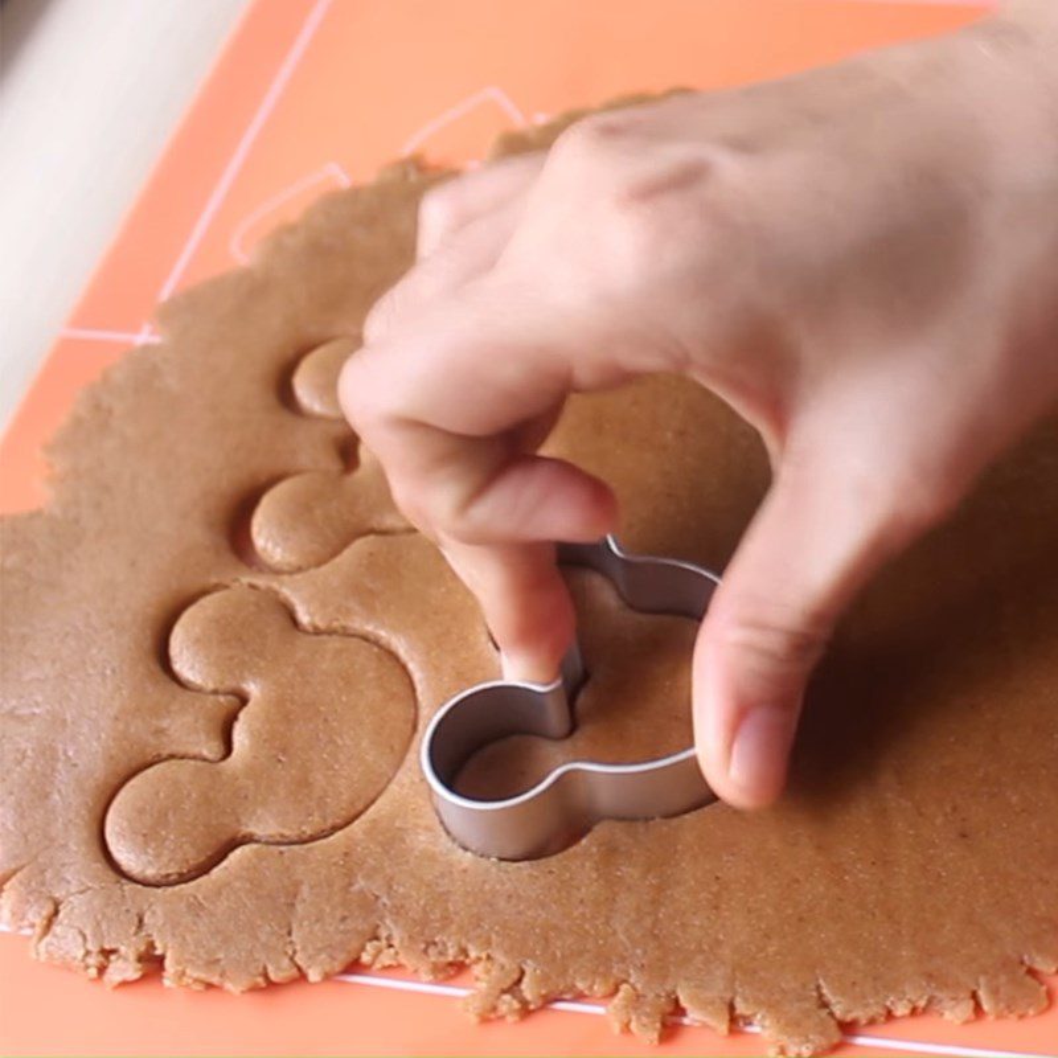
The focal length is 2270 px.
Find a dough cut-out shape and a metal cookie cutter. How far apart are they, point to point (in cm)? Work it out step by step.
Dough cut-out shape: at (275, 741), depth: about 39.1 cm
Metal cookie cutter: at (556, 720), depth: about 38.1 cm
Offset in the image plane: about 4.8 cm
Depth offset = 39.1 - 38.1 = 1.0 cm
Distance = sqrt(offset in the image plane^2 + depth offset^2) = sqrt(4.8^2 + 1.0^2) = 4.9 cm
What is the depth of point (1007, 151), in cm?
31.8
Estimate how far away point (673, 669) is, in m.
0.388
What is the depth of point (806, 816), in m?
0.369
